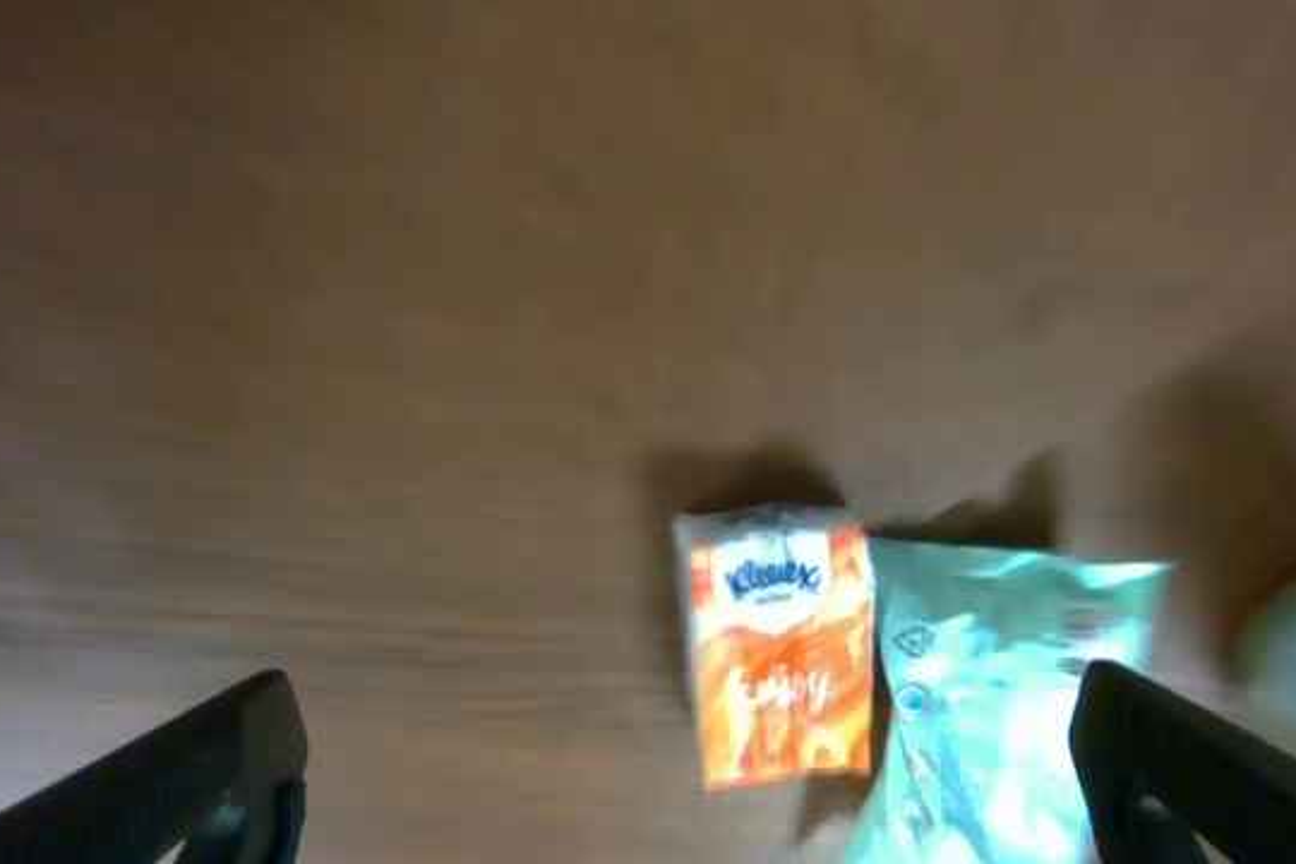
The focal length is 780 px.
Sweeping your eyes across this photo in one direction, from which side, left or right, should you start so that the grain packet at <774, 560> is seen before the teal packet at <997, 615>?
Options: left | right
left
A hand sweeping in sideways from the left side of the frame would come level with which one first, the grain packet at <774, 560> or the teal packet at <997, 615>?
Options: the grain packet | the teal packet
the grain packet
